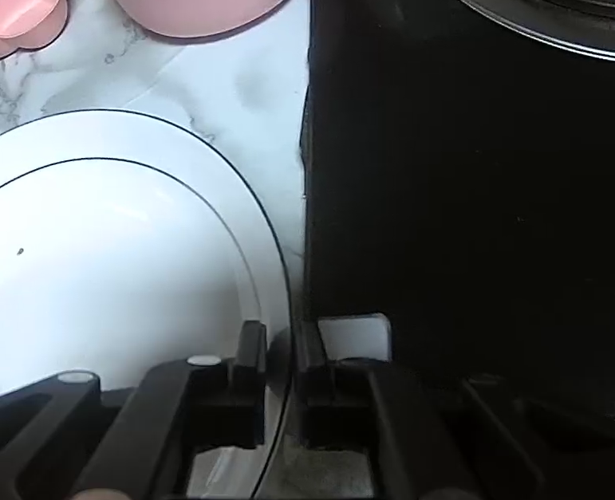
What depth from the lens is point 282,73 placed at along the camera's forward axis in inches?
10.02

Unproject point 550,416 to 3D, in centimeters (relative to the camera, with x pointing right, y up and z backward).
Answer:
(3.5, -2.5, -7.9)

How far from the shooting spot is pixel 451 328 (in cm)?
18.0

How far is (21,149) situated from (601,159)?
8.88 inches

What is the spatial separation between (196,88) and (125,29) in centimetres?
7.5

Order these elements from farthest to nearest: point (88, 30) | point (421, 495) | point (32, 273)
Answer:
point (88, 30)
point (32, 273)
point (421, 495)

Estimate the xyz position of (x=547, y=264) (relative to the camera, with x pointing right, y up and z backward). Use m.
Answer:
(0.077, -0.006, -0.181)

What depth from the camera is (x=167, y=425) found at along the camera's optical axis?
7.7 centimetres

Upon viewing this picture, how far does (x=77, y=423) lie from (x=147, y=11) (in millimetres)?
226

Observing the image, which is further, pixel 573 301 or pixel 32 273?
pixel 32 273

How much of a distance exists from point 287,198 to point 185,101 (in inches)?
3.01

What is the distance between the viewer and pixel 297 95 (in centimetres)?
24.7

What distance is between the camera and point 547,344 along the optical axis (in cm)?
17.0

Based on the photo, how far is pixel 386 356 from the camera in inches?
7.12

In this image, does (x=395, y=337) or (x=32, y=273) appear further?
(x=32, y=273)

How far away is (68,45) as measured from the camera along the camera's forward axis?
306 millimetres

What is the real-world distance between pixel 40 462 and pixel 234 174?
130 millimetres

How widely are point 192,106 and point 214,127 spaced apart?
1.9 cm

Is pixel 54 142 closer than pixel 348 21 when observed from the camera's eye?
Yes

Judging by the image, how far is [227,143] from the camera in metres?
0.245

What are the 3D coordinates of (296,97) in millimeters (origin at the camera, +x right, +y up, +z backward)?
(-5, 65, -247)

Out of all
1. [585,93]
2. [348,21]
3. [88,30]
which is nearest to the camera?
[585,93]

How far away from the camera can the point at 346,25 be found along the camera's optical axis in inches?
9.84
